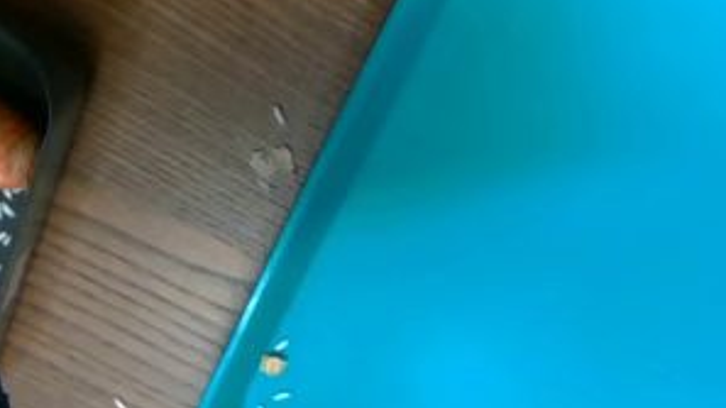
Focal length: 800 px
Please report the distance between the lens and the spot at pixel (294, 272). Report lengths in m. Its depth is about 0.287 meters.
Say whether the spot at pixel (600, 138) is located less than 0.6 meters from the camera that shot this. Yes.
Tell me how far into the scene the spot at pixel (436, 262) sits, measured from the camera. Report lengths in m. It's 0.283 meters away.
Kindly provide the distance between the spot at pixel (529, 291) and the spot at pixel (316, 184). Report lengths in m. Looks like 0.085 meters.
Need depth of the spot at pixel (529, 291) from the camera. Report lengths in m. 0.283 meters.
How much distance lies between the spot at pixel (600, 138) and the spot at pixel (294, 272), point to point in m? roughly 0.116 meters
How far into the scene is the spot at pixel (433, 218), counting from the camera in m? Maybe 0.277 meters.
